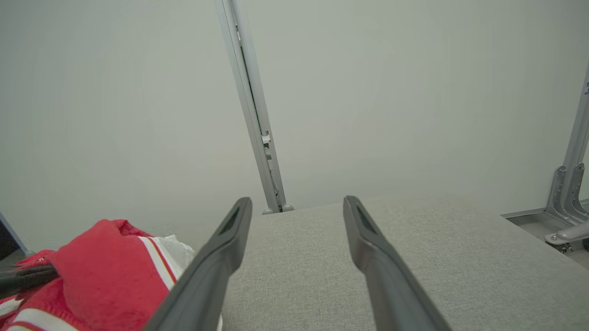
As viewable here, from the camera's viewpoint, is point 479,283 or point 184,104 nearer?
point 479,283

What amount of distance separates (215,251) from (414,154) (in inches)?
31.01

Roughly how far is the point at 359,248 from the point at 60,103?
0.97m

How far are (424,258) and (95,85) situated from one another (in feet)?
3.00

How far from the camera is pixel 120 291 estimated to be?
16.8 centimetres

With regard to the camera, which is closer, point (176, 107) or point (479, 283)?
point (479, 283)

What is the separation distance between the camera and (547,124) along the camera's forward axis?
68.2cm

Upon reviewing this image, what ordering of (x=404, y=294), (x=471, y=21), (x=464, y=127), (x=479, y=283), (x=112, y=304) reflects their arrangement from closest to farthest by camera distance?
(x=404, y=294)
(x=112, y=304)
(x=479, y=283)
(x=471, y=21)
(x=464, y=127)

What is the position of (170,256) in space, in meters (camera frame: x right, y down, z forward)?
(-0.123, 0.073, 0.224)

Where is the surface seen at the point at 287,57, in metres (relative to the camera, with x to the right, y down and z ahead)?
(-0.018, -0.356, 0.637)

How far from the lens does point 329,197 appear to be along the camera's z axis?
794mm

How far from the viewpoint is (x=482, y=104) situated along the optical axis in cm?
67.0

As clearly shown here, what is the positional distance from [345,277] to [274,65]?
59.4 cm

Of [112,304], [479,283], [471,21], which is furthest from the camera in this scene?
[471,21]

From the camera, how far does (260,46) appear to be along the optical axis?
62.7 centimetres

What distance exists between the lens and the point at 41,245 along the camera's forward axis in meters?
0.82

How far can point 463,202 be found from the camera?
0.42 meters

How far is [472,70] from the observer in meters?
0.64

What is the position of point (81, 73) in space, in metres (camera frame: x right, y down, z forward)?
(-0.616, -0.317, 0.631)

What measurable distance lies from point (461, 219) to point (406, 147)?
40.8cm

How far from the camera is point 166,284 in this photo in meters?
0.19

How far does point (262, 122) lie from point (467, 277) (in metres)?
0.62
